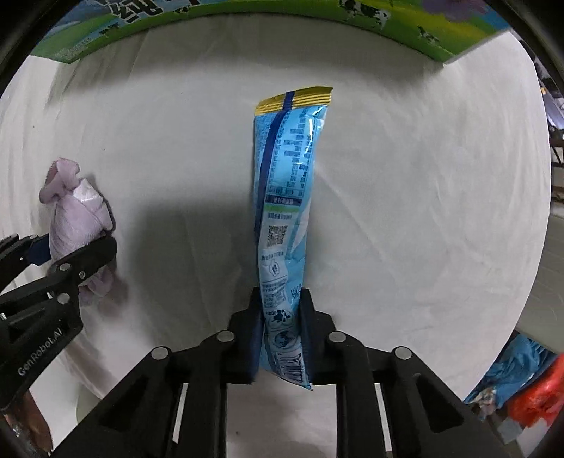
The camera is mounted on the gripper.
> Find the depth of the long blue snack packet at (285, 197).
8.8 centimetres.
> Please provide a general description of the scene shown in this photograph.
A long, narrow packet lies on a pale, slightly wrinkled surface, with black gripper jaws at the lower edge of the view. Another black gripper appears at the left beside a small, wrapped, pale item, and part of a colourful box is visible at the top. Some brightly coloured items can be seen at the lower right.
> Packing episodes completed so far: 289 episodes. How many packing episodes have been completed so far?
289 episodes.
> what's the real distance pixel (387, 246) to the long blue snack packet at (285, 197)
6.1 centimetres.
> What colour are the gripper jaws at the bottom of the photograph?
The gripper jaws are black.
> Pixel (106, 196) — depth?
10.3 centimetres.
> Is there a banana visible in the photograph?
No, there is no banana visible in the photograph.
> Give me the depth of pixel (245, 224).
10.6 centimetres.
